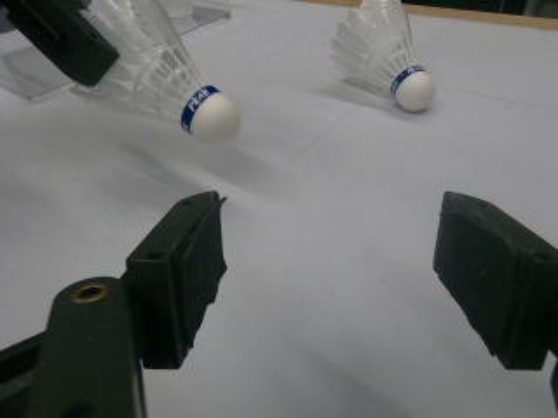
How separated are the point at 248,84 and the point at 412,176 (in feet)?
0.555

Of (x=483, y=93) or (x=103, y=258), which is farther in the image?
(x=483, y=93)

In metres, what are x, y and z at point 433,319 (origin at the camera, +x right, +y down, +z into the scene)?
(0.059, 0.042, 0.141)

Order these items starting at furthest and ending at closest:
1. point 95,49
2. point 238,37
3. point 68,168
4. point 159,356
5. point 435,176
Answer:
point 238,37
point 68,168
point 435,176
point 95,49
point 159,356

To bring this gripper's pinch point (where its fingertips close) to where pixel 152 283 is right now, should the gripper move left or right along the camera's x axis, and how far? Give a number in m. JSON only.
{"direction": "left", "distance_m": 0.038}

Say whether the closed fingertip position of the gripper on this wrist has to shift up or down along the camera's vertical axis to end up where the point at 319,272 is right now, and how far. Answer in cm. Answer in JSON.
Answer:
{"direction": "down", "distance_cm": 2.1}

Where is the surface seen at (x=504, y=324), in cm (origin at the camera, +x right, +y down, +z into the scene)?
(4.5, 2.3, 7.3)

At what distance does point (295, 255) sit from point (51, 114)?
25.5cm

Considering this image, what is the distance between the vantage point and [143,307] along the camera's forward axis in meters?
0.073

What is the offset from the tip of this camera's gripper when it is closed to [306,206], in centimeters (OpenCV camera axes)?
(-0.1, -0.8, 8.5)

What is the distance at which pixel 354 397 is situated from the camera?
12.4 centimetres

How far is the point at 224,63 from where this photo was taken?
0.352m

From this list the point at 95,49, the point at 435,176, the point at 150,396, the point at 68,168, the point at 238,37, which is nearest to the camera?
the point at 150,396

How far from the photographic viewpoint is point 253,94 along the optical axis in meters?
0.298

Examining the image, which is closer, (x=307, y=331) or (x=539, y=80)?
(x=307, y=331)

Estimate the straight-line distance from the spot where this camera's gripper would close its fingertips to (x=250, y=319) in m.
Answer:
0.061

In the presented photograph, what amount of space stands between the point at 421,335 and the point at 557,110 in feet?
0.641

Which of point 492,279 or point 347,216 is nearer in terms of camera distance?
point 492,279

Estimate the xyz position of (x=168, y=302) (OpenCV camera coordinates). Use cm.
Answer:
(-2.1, 1.7, 7.2)

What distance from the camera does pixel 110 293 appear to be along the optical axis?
69 millimetres

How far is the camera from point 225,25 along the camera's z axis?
1.440 feet

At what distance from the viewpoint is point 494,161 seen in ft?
0.675

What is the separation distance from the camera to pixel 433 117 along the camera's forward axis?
24.5 cm

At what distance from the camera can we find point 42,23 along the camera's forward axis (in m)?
0.164

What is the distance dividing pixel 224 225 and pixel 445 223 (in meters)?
0.122

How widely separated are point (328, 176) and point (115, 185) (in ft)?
0.415

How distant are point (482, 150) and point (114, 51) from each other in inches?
7.83
